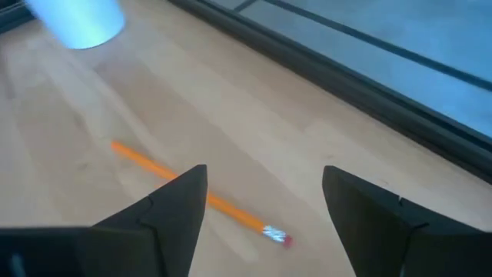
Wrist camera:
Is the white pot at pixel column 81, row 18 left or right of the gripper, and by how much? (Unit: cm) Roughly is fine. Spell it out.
left twenty-one centimetres
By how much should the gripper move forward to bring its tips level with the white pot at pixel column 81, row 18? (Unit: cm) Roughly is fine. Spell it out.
twenty-three centimetres
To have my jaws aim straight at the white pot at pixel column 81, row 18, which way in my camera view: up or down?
up
